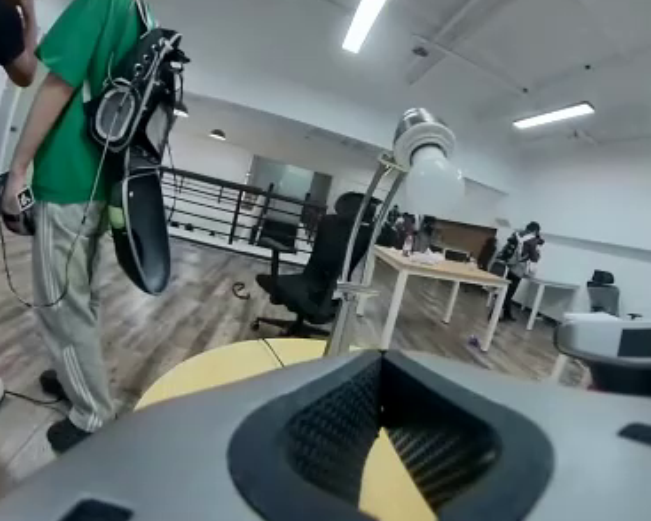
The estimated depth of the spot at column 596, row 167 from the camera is 2603 millimeters.
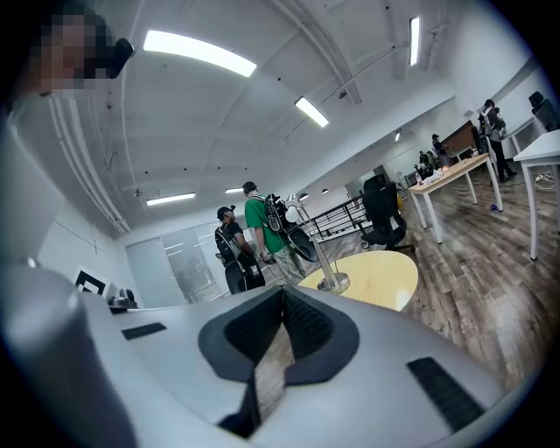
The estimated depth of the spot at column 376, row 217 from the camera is 1335 millimeters.
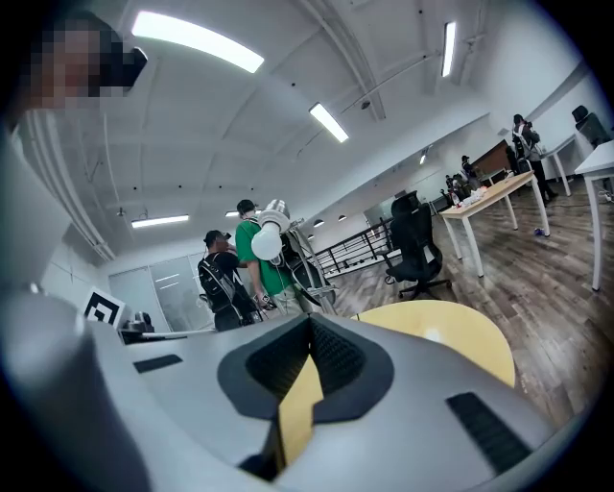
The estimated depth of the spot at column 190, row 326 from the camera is 2769 millimeters.
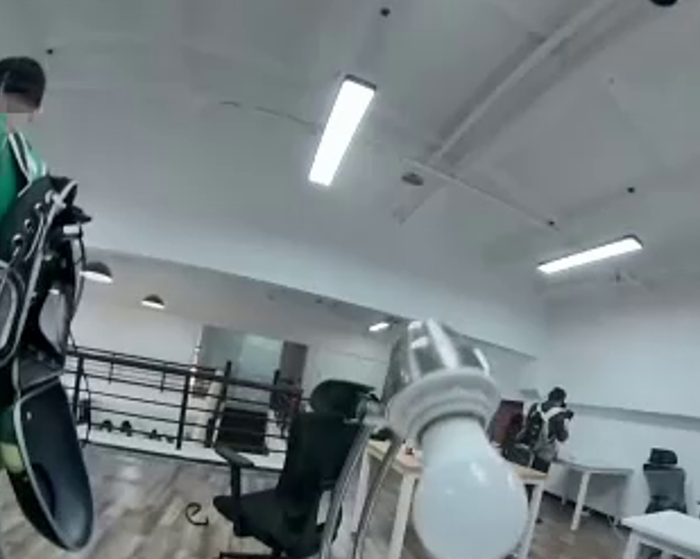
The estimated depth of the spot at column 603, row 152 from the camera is 2584 millimeters.
